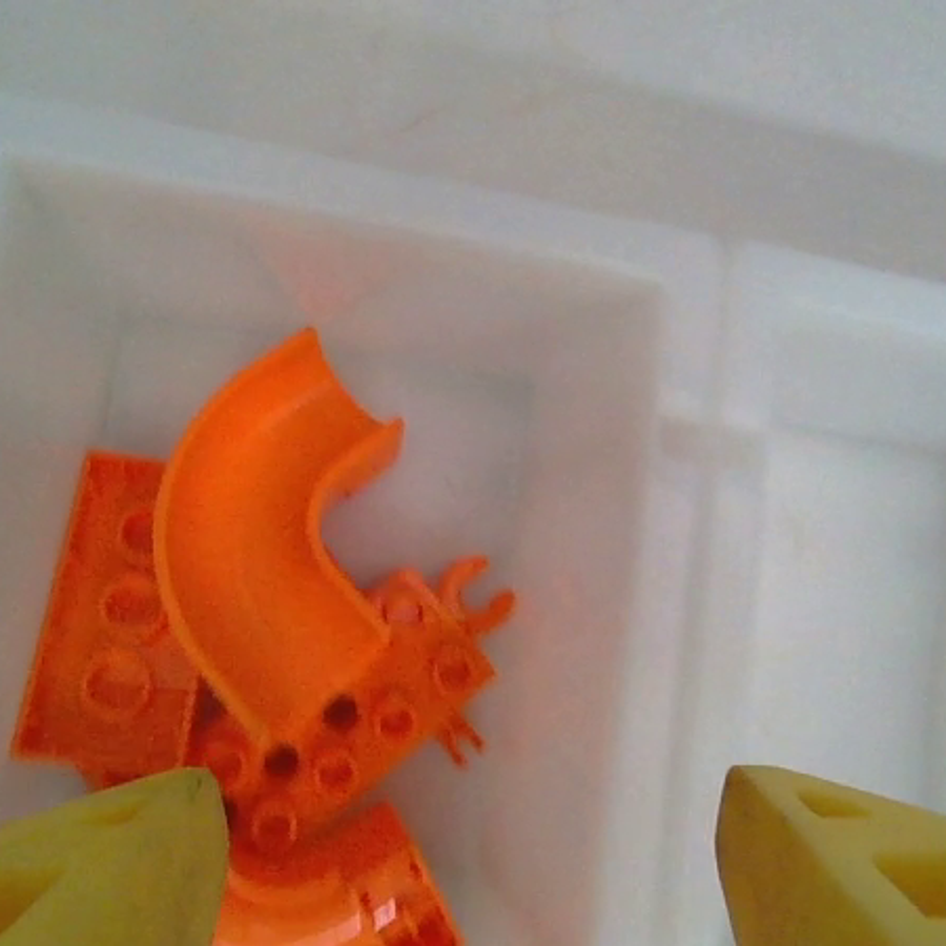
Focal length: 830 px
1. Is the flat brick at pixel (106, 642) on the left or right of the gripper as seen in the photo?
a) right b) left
b
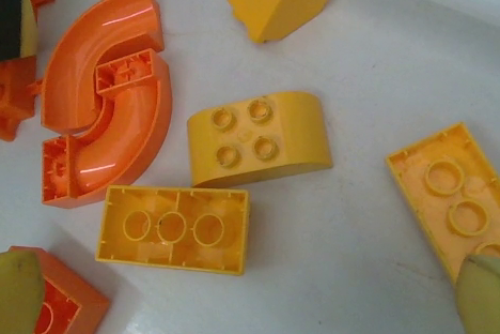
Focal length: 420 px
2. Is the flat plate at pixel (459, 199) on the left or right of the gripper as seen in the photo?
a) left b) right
b
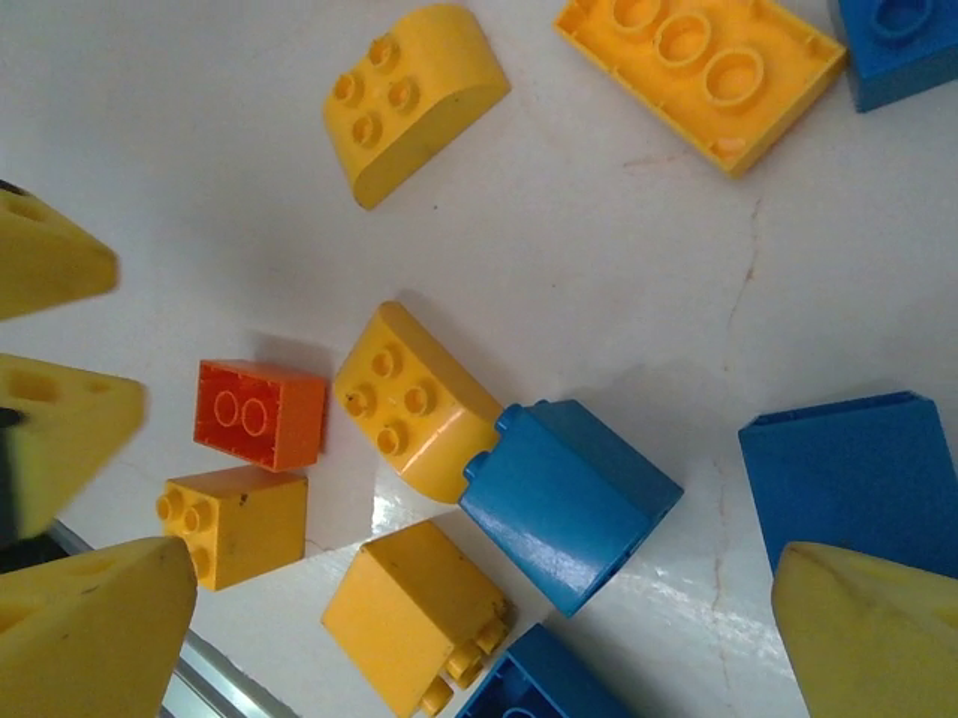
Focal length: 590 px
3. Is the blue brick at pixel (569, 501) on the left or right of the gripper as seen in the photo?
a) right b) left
a
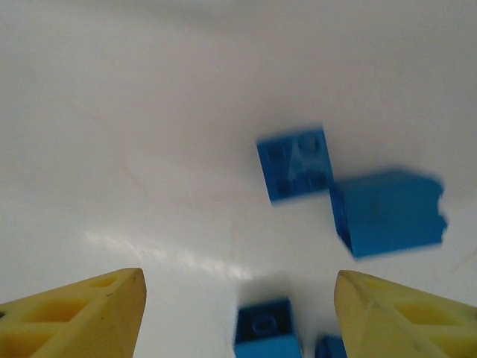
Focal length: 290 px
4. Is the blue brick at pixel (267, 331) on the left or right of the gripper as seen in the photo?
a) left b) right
b
